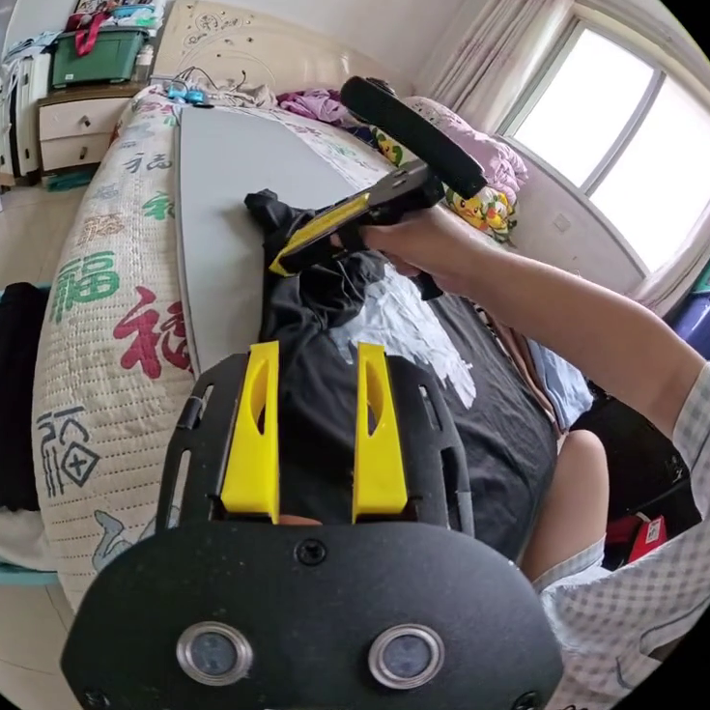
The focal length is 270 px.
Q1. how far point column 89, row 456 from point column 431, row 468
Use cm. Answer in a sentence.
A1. From point column 89, row 456 to point column 431, row 468 it is 25.9 centimeters.

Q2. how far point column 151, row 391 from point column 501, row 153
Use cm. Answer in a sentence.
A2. From point column 151, row 391 to point column 501, row 153 it is 172.9 centimeters.

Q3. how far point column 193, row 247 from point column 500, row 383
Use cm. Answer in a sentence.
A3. From point column 193, row 247 to point column 500, row 383 it is 56.7 centimeters.

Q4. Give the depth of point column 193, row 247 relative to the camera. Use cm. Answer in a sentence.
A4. From where the picture was taken, point column 193, row 247 is about 31.3 centimeters away.

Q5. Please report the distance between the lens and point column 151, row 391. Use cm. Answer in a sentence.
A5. The distance between the lens and point column 151, row 391 is 20.6 centimeters.

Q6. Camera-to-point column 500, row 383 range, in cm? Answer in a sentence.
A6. The estimated depth of point column 500, row 383 from the camera is 48.0 centimeters.

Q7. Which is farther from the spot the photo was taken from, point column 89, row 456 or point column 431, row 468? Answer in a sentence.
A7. Comparing point column 89, row 456 with point column 431, row 468, the object at greater depth is point column 89, row 456.

